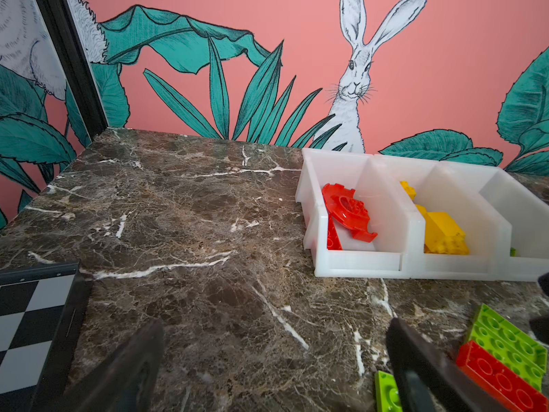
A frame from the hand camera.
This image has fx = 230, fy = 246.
<question>Tell me whether the checkered board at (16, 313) is left or right of the end effector.</question>
<answer>left</answer>
<question>Tell me whether the studs-up lime brick at (495, 333) is left or right of the end effector.</question>
<answer>right</answer>
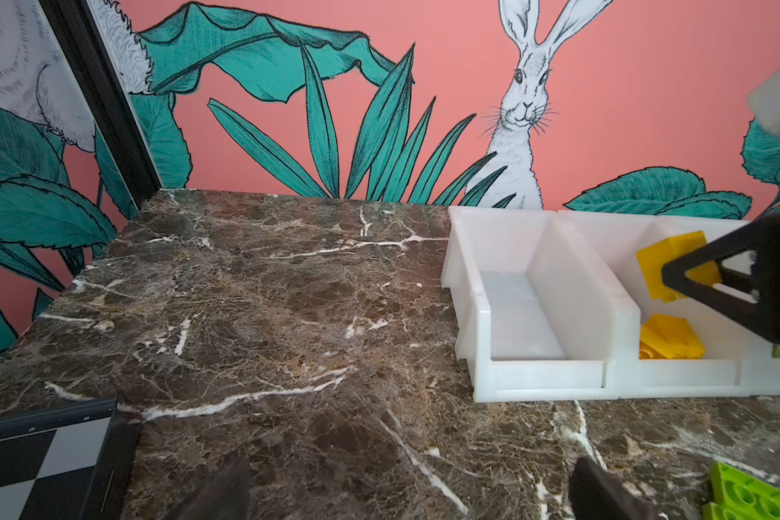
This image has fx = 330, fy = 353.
<question>Tell me whether the yellow lego at (673, 248) is left or right of the end effector.</question>
<answer>right</answer>
